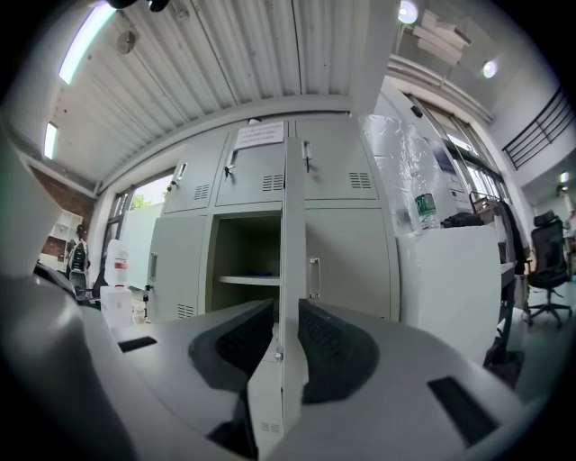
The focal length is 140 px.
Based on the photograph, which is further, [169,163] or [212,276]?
[169,163]

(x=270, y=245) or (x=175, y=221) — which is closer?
(x=175, y=221)

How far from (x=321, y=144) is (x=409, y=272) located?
522 mm

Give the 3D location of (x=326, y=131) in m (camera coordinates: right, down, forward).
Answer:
(0.158, -0.412, 0.473)

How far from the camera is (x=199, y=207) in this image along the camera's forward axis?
452 millimetres

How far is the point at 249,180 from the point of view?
1.480ft

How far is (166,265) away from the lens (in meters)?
0.392

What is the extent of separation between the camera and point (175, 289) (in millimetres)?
371

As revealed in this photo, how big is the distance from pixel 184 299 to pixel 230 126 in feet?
5.410

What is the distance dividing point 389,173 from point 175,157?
236.0 cm

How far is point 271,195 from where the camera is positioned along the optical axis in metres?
0.424

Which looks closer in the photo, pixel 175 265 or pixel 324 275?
pixel 324 275

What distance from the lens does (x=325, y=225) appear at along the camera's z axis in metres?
0.376

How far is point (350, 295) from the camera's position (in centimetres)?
31.9

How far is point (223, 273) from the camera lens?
0.469 meters

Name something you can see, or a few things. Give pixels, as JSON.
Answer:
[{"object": "door", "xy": [292, 270]}]

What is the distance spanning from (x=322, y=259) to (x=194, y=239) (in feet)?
1.384

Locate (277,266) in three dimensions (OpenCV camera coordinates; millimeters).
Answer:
(-56, 187, 736)
